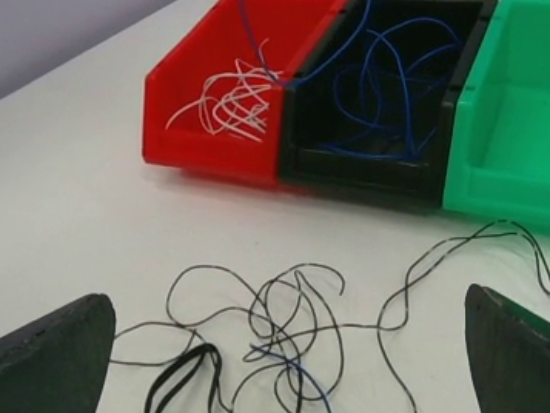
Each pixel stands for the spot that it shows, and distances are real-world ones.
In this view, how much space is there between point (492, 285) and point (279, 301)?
0.437 feet

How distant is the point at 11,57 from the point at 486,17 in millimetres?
504

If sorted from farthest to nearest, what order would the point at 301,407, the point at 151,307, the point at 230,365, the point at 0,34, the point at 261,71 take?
the point at 0,34 → the point at 261,71 → the point at 151,307 → the point at 230,365 → the point at 301,407

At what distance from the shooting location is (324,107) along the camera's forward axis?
0.47 m

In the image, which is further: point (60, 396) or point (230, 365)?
point (230, 365)

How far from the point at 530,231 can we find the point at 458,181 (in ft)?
0.20

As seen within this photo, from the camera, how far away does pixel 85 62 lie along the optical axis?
2.260 feet

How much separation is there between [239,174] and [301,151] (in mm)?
53

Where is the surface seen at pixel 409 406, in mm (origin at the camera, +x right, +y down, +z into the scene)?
(72, 108, 322)

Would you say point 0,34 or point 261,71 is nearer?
point 261,71

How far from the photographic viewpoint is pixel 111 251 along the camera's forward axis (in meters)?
0.46

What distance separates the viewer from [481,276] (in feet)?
1.22

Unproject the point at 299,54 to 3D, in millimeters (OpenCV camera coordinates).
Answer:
(19, -112, 455)

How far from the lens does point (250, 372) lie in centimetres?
35.7

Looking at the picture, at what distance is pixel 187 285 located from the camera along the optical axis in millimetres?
416

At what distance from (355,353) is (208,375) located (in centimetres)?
8.8

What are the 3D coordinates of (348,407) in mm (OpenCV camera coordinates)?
(41, 110, 329)

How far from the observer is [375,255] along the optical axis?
1.321ft

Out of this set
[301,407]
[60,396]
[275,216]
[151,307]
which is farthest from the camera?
[275,216]

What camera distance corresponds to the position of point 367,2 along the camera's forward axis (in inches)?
19.47

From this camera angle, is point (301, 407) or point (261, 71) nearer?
point (301, 407)

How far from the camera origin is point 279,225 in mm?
441

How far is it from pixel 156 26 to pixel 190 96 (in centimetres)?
24.8
